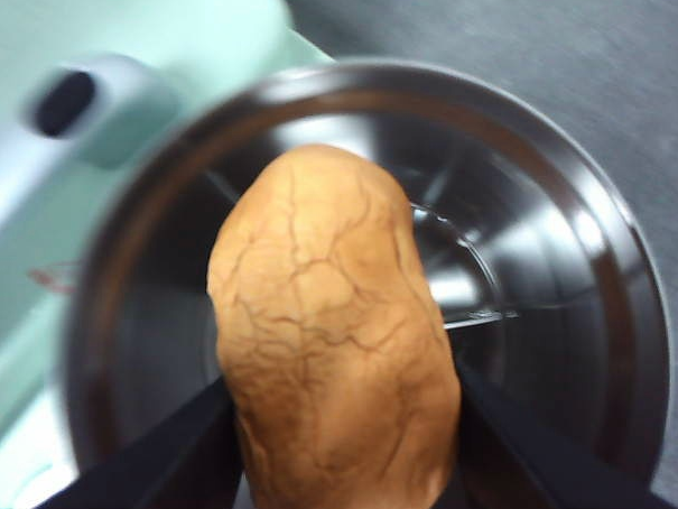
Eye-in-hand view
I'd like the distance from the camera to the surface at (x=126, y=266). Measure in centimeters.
That's 13.9 centimeters.
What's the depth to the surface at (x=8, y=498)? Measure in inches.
Maybe 7.9 inches.
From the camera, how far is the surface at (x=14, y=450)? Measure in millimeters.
Estimated at 203 millimeters.
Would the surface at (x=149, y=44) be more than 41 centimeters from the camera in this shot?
no
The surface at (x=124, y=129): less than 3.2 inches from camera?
no
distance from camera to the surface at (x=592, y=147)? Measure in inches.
Roughly 11.3 inches from the viewpoint.
